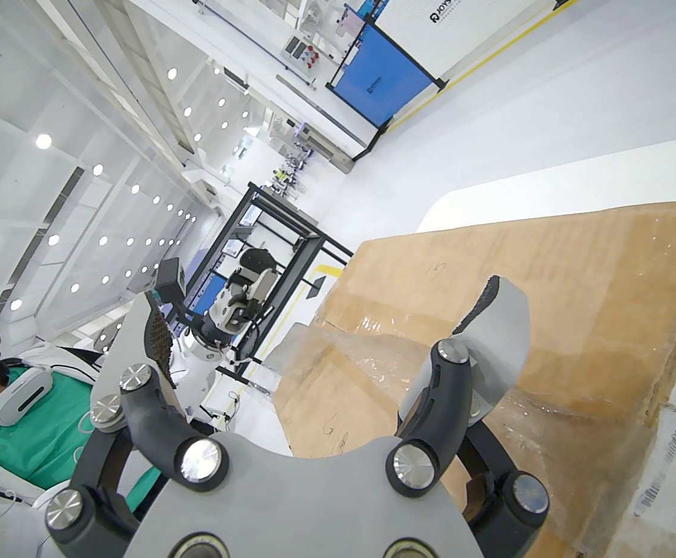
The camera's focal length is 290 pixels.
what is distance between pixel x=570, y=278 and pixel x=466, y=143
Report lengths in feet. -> 7.7 ft.
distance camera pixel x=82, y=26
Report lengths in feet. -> 8.7 ft.
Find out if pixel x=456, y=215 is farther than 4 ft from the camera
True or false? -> False.
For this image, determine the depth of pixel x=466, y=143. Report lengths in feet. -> 6.9 ft.
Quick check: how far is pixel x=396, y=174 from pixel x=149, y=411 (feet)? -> 10.4 ft.
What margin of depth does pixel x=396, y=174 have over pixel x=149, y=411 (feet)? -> 9.5 ft.
